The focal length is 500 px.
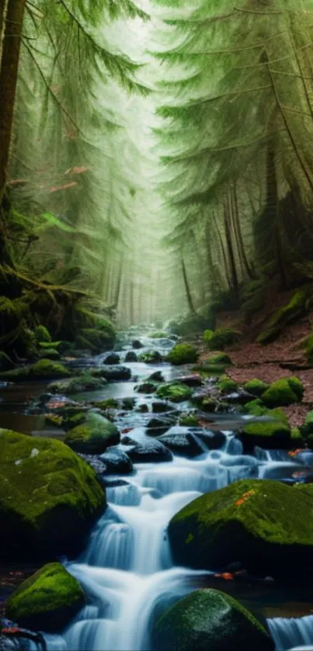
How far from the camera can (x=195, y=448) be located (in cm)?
667

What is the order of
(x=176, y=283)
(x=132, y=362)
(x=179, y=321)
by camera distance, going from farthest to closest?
(x=176, y=283) > (x=179, y=321) > (x=132, y=362)

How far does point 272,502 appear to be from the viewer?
4.23 m

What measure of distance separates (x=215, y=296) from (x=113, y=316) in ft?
25.8

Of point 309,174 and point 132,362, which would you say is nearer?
point 309,174

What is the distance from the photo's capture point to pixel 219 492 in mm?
4574

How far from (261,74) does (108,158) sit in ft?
33.6

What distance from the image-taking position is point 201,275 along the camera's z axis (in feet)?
98.1

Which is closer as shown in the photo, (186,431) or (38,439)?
(38,439)

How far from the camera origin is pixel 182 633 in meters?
3.16

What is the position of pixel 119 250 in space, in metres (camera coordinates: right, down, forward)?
(-1.87, -3.86, 25.66)

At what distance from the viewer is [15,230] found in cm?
1285

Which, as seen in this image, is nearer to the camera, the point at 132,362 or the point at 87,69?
the point at 87,69

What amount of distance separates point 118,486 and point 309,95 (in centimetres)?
868

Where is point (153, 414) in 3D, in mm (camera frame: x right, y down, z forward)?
(-53, 1528, 8570)

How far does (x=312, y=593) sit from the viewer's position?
3.84m

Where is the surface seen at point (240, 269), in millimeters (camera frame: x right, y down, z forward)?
(3848, -2565, 22984)

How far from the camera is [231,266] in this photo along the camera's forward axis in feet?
66.6

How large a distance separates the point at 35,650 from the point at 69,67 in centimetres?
989

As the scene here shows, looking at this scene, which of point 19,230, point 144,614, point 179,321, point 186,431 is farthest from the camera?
point 179,321

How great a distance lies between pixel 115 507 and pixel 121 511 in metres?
0.10

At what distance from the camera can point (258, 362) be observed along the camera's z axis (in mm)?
12008

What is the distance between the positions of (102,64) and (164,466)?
31.2 ft
